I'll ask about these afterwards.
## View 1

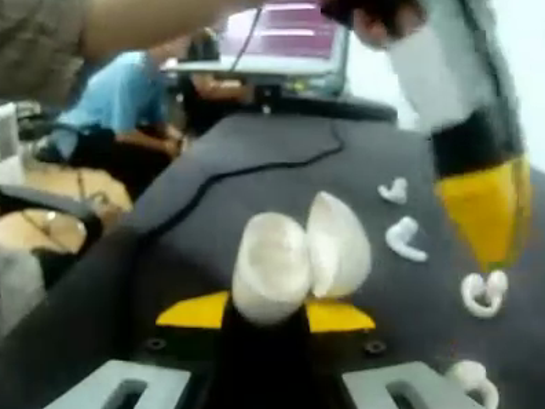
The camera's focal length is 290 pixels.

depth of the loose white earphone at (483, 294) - 125 mm
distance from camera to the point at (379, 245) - 181 mm
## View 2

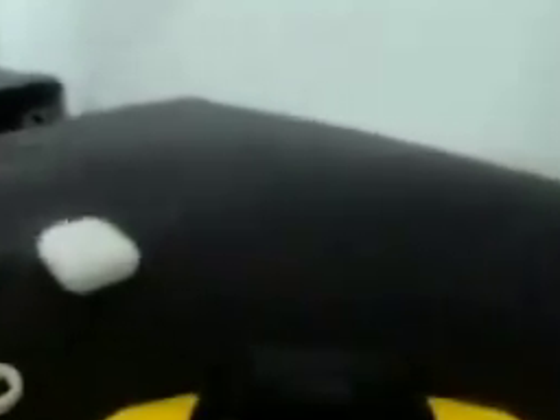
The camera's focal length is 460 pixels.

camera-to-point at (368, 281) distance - 223 mm
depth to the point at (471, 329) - 182 mm
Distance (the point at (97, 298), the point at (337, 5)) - 414 mm
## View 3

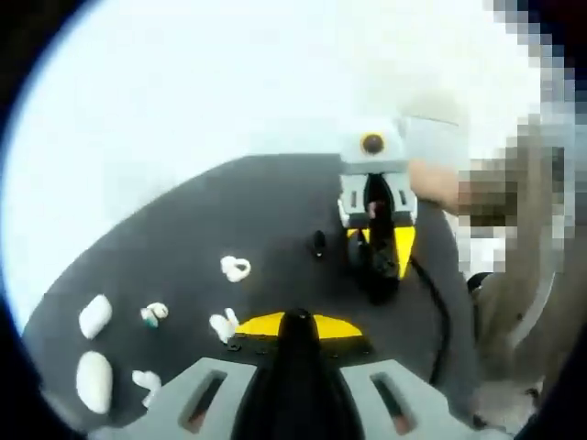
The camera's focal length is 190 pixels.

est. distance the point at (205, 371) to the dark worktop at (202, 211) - 325 mm
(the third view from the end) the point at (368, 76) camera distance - 1688 mm
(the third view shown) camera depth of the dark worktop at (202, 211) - 327 mm
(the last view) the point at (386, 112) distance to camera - 506 mm
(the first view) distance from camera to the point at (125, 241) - 162 mm
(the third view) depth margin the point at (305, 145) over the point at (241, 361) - 622 mm
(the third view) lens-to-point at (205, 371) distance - 46 mm
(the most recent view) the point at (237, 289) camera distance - 165 mm
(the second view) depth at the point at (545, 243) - 245 mm
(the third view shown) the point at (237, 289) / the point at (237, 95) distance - 781 mm
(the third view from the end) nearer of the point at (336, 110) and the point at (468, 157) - the point at (468, 157)
